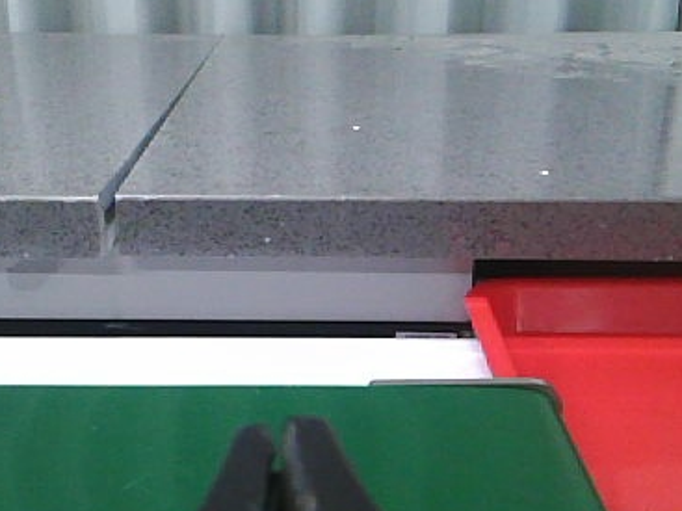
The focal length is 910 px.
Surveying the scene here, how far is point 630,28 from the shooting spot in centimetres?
111.9

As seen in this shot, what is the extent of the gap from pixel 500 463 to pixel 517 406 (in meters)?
0.041

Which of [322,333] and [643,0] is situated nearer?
[322,333]

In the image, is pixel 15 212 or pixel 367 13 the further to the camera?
pixel 367 13

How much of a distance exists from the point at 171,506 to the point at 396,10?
89.4 centimetres

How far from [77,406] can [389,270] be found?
0.248 m

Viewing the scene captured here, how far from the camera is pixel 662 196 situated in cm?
54.1

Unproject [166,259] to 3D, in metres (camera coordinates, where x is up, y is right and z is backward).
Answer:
(-0.002, -0.108, -0.560)

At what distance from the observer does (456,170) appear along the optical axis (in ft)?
1.919

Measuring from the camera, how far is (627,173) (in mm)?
579

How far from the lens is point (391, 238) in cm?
54.1

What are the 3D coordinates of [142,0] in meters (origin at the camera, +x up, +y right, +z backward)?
(0.309, -0.242, -1.097)

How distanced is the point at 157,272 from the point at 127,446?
0.759 ft

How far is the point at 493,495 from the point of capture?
0.322 m

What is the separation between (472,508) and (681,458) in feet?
0.617

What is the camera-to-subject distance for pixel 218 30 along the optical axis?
1.108 meters

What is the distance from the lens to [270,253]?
54.3cm

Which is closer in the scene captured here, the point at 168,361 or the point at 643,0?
the point at 168,361

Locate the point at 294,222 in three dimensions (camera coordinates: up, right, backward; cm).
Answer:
(2.0, -2.7, -53.5)

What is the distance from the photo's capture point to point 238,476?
0.097 meters

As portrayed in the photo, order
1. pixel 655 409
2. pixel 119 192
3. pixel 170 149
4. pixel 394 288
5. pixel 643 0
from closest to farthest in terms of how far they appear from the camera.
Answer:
pixel 655 409 < pixel 119 192 < pixel 394 288 < pixel 170 149 < pixel 643 0

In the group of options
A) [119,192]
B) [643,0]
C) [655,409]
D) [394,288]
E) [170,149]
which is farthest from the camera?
[643,0]

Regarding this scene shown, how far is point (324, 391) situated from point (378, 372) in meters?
0.161
